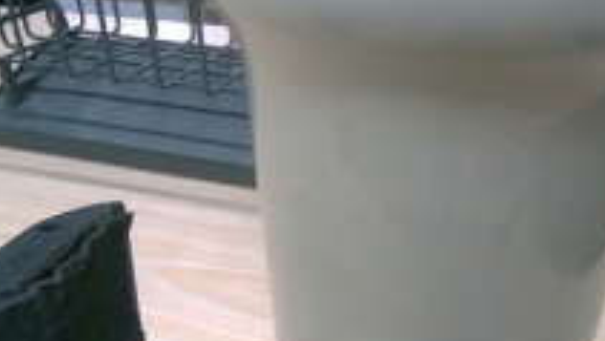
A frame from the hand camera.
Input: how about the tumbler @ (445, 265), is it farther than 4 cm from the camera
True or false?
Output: true
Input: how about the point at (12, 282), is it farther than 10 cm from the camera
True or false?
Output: false
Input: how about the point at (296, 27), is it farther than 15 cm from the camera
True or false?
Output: false
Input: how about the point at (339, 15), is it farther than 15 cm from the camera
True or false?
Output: false
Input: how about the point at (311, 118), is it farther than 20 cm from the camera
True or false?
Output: false
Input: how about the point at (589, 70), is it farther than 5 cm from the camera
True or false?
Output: true
